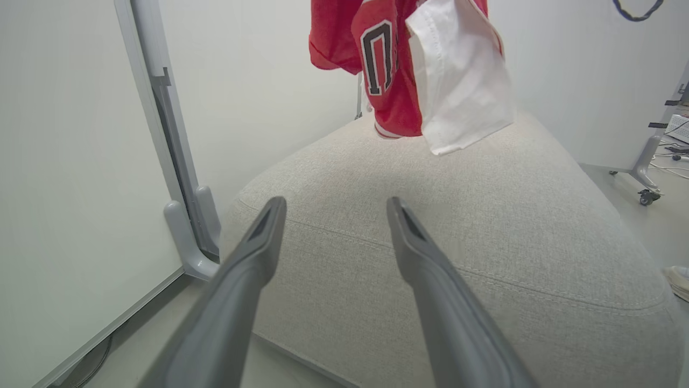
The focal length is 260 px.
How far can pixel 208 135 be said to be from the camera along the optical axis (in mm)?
612

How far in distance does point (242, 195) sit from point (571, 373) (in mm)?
425

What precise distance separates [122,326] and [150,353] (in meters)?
0.115

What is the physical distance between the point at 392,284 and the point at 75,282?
51.7cm

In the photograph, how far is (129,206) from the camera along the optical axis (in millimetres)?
477

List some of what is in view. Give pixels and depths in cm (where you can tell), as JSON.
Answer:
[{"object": "red garment", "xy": [393, 65]}, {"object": "grey seat", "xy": [495, 230], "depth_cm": 27.7}]

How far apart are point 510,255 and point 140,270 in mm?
637

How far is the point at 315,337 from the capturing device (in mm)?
348

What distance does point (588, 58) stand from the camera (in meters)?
0.959

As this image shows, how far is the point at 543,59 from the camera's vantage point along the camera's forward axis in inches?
39.82

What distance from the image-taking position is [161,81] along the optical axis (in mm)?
492

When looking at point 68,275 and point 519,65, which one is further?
point 519,65

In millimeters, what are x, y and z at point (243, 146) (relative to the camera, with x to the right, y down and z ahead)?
(-280, -111, 724)

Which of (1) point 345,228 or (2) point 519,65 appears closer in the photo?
(1) point 345,228

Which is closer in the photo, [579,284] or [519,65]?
[579,284]

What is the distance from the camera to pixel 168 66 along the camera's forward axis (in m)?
0.495

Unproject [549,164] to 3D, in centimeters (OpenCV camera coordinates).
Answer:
(32.9, -3.6, 41.4)

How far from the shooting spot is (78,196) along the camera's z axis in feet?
1.311
